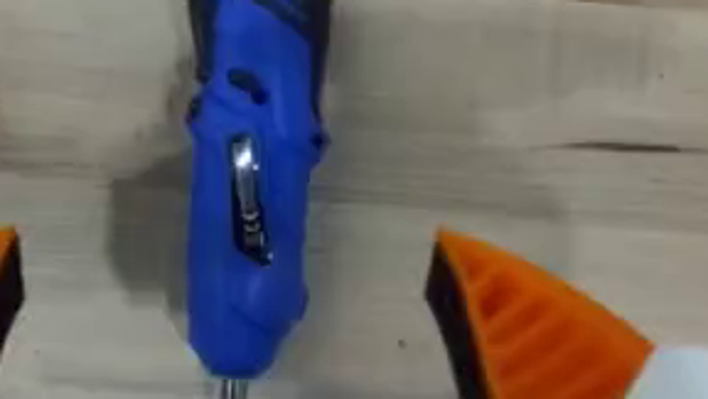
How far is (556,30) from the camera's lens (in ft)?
1.302

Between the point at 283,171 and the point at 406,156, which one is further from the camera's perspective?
the point at 406,156

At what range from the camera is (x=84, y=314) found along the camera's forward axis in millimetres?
378

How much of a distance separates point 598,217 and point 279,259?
0.480 ft

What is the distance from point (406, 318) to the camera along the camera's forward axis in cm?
40.0

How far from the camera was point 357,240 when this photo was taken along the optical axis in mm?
393

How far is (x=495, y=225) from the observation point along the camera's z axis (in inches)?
15.80

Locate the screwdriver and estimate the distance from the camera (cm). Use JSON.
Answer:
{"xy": [254, 116], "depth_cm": 33.9}

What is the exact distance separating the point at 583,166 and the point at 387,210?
0.085 metres

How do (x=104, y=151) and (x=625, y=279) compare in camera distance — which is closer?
(x=104, y=151)

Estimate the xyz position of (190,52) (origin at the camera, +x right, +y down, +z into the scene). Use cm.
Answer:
(-6.9, -6.2, 37.3)

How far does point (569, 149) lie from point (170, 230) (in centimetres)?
17.3

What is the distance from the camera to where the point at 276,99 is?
0.342 metres

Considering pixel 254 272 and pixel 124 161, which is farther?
pixel 124 161

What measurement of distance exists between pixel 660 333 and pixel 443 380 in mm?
96

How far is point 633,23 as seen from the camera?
0.401 metres

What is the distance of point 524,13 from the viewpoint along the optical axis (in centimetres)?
39.4

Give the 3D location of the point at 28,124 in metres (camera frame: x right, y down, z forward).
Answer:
(-0.138, -0.032, 0.366)
